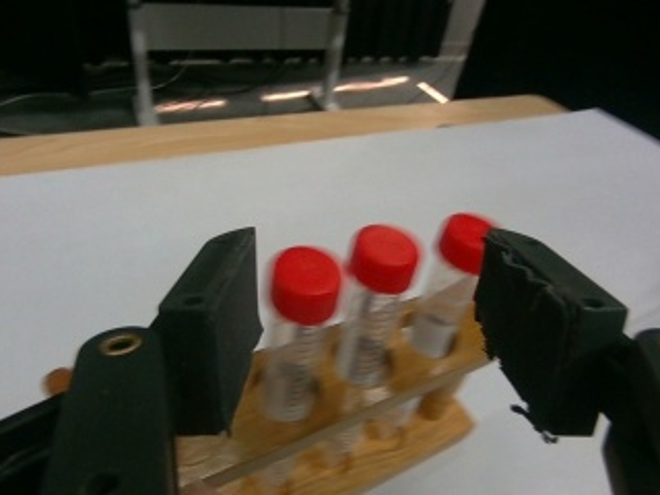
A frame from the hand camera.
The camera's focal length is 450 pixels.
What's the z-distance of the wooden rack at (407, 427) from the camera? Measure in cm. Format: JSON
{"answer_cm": 21.5}
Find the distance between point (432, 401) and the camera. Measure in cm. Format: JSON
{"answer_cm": 21.2}
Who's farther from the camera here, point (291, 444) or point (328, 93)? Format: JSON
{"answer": "point (328, 93)"}
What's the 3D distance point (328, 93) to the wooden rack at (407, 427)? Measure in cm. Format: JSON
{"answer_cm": 183.3}
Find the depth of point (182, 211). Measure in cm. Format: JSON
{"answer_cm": 33.3}
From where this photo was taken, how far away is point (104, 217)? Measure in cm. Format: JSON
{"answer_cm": 31.5}
